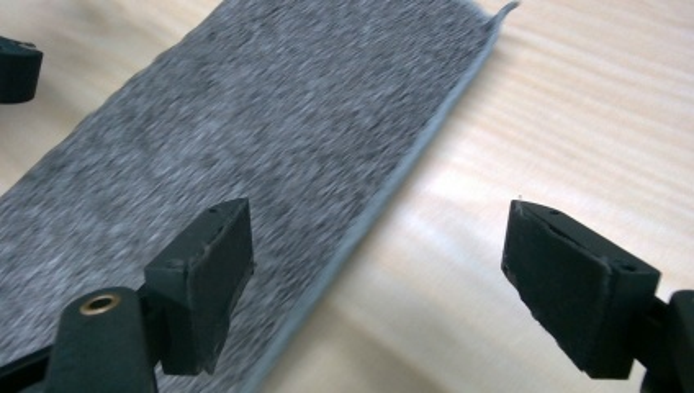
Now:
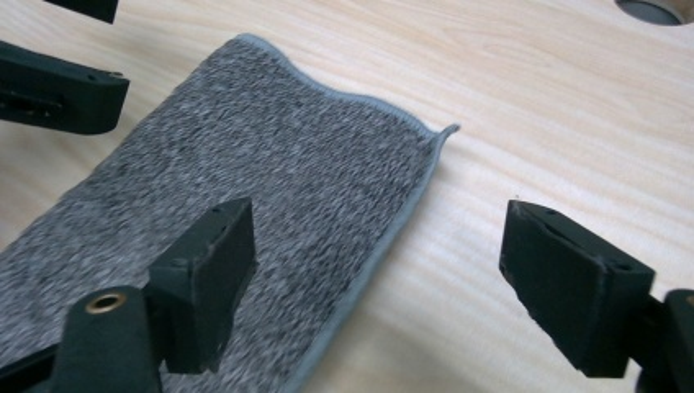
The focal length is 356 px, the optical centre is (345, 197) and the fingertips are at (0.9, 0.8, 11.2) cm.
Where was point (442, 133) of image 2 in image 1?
[502, 10]
